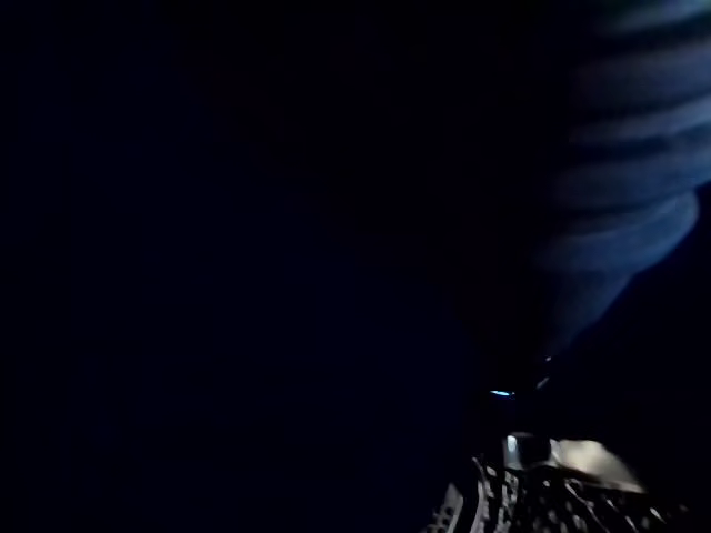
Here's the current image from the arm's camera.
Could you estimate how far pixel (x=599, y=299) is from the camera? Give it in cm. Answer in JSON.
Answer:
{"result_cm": 5.8}
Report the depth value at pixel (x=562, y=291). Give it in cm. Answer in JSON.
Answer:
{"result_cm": 5.8}
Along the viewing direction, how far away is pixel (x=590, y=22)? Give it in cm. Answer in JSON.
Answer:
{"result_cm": 3.7}
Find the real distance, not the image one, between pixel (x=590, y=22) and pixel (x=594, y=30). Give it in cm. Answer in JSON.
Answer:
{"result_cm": 0.1}
